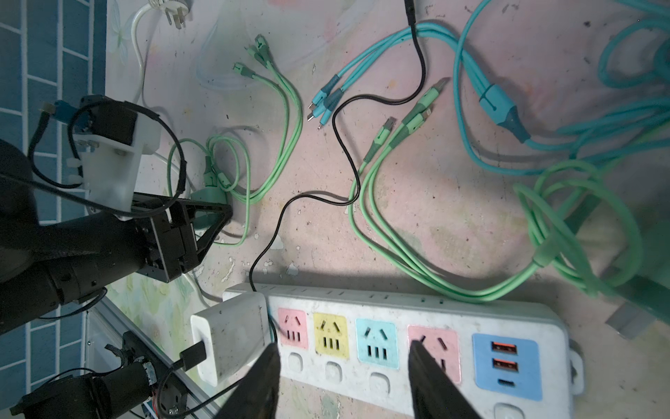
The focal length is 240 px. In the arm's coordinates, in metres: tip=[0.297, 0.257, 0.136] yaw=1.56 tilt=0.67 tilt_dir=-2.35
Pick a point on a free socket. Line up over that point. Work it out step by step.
Free socket: pixel (330, 335)
Going straight down, the gripper lands at: (409, 279)
Gap right in the picture ≈ -0.060 m
Gap up in the picture ≈ -0.046 m
Picture right, in the arm's axes = (cos(yaw), sin(yaw)) = (cos(1.56), sin(1.56)) = (0.011, 1.000)
Picture up, in the arm's axes = (-sin(yaw), cos(yaw)) = (-1.000, 0.011)
Move = gap right · picture right + gap up · picture up = -0.060 · (0.011, 1.000) + (-0.046) · (-1.000, 0.011) = (0.045, -0.061) m
New position = tip + move = (0.297, 0.257) + (0.045, -0.061) = (0.342, 0.196) m
Distance to move = √(0.045² + (-0.061)²) = 0.076 m
Lined up before the move (within 0.02 m)? 0.076 ≥ 0.02, so no
